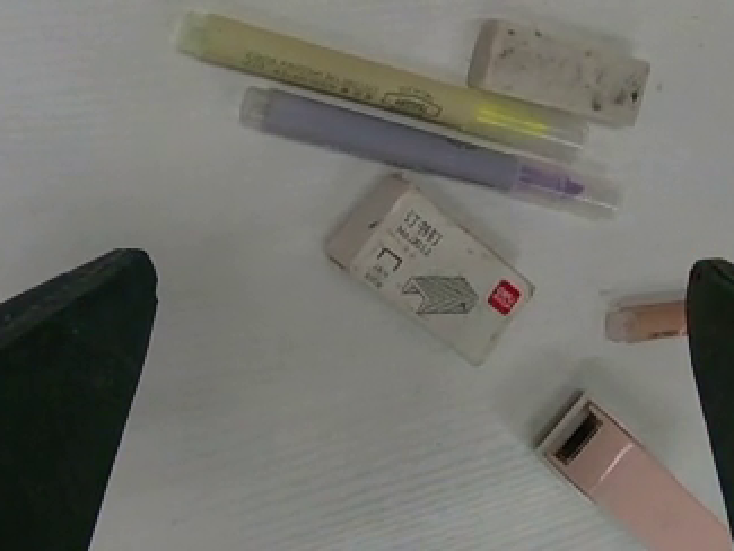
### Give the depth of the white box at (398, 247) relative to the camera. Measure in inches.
9.5 inches

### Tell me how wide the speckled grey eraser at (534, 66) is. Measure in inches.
0.8 inches

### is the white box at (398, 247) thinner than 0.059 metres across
yes

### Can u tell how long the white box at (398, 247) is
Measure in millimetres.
56 millimetres

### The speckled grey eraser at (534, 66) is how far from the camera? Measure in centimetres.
25.1 centimetres

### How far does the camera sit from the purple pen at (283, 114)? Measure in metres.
0.229 metres

